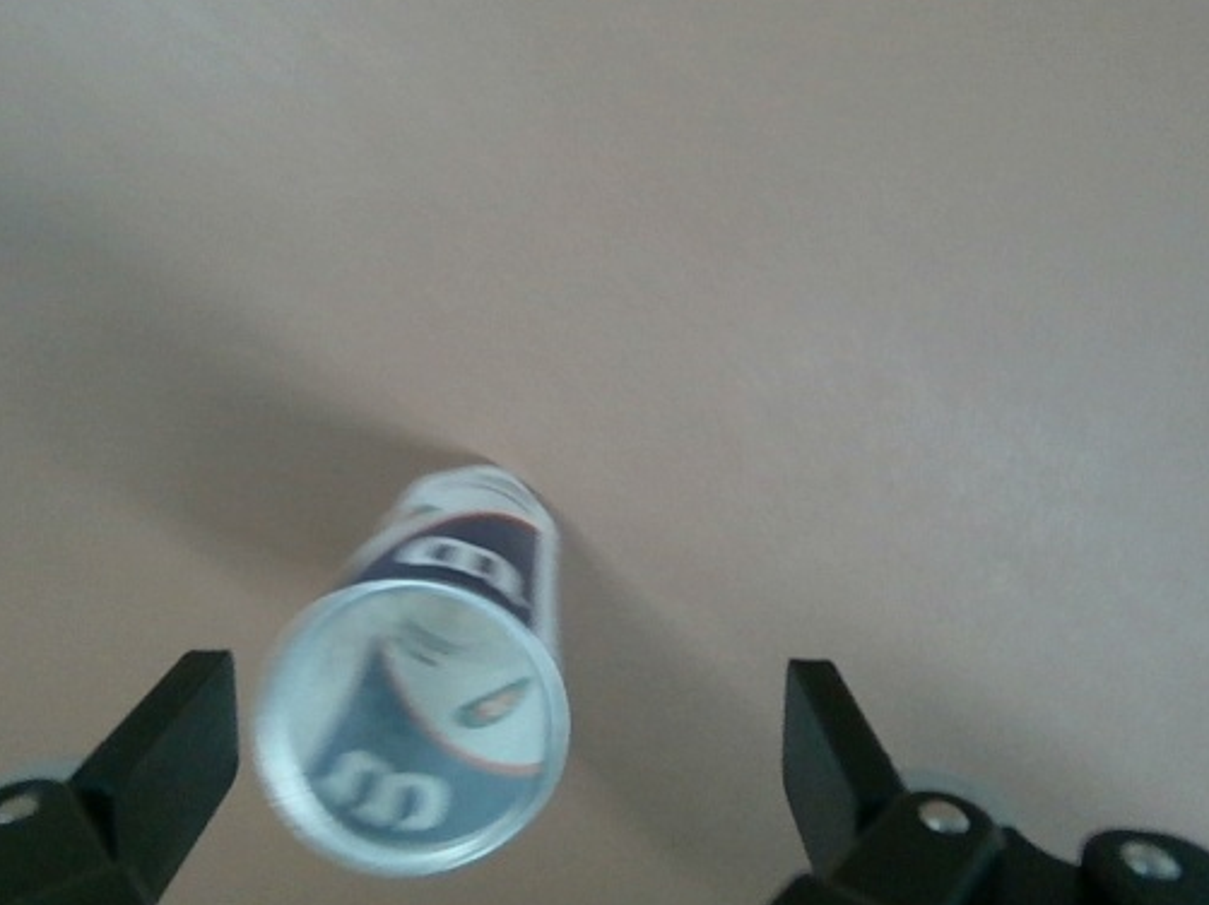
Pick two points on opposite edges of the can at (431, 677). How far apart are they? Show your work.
Physical span ≈ 7.7 cm
Endpoints: (332, 593), (555, 783)
Span in the image = sqrt((555 - 332)^2 + (783 - 593)^2) = 293 px
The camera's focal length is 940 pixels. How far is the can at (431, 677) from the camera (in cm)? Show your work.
Depth = focal length * physical span / span in the image = 940 * 7.7 / 293 = 24.7 cm
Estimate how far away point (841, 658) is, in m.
0.443
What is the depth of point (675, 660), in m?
0.442
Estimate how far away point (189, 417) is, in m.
0.435
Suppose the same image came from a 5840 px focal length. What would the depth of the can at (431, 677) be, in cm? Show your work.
Depth = focal length * physical span / span in the image = 5840 * 7.7 / 293 = 153.5 cm
